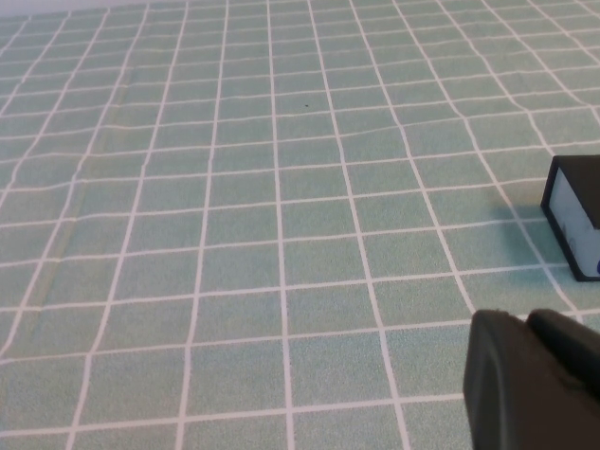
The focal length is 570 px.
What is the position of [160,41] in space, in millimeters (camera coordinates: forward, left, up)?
(638, 154, 203)

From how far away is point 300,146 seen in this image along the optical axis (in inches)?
17.36

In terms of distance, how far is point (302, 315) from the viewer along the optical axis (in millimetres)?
303

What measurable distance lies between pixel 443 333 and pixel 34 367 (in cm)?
20.5

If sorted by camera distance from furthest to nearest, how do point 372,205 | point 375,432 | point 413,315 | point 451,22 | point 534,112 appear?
point 451,22, point 534,112, point 372,205, point 413,315, point 375,432

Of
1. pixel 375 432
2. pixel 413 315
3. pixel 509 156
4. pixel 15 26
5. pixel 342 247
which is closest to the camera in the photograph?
pixel 375 432

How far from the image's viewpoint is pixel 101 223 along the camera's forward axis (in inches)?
14.93

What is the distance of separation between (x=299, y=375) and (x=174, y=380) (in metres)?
0.060

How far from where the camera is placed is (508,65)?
529mm

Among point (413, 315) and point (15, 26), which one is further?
point (15, 26)

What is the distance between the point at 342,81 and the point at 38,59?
0.336 m

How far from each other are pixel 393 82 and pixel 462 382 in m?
0.324

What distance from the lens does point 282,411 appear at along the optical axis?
0.258m

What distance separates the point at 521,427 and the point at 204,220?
31.2 centimetres

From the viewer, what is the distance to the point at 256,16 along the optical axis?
2.242ft

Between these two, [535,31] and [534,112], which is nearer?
[534,112]

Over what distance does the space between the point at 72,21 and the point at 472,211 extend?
578mm

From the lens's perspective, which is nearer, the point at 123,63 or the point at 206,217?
the point at 206,217

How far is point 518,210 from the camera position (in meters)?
0.359

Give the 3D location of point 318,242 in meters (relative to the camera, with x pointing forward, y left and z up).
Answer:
(0.350, -0.011, -0.010)

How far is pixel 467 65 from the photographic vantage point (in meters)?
0.535

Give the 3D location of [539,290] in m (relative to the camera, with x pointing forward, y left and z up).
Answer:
(0.305, -0.127, -0.035)

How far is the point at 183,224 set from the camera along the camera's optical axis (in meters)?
0.372
